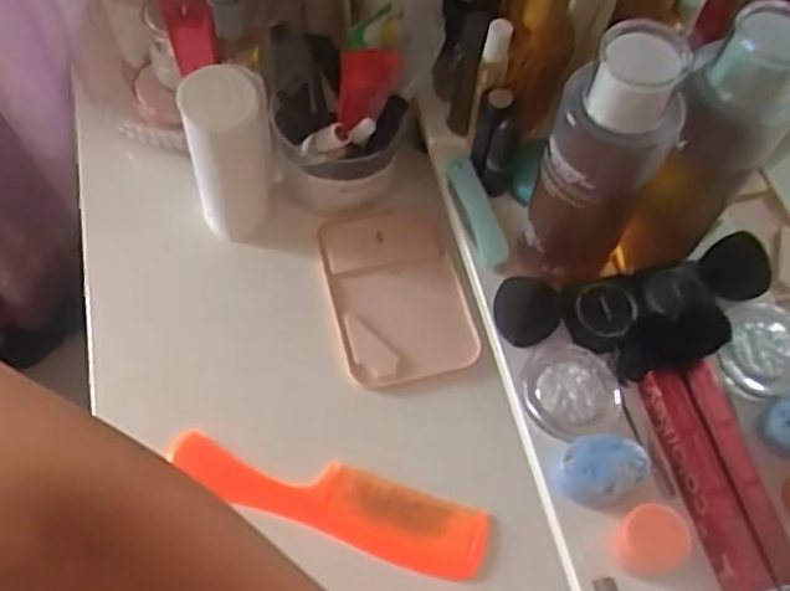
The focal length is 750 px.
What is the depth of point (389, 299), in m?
0.57
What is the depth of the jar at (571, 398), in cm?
47.2
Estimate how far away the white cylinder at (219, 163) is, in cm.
54.8
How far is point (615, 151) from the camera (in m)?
0.42
